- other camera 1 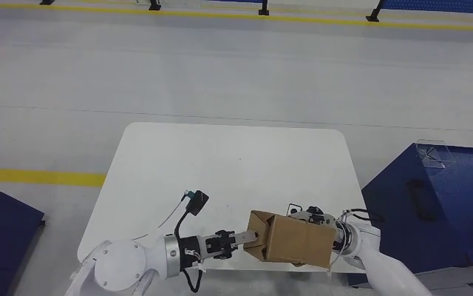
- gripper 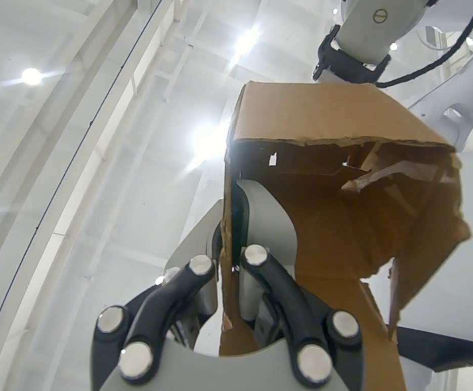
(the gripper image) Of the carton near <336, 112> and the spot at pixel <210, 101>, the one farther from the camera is the spot at pixel <210, 101>.
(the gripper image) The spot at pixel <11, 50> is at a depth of 3.16 meters.
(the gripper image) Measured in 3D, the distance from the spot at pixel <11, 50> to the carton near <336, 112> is 5.01 meters.
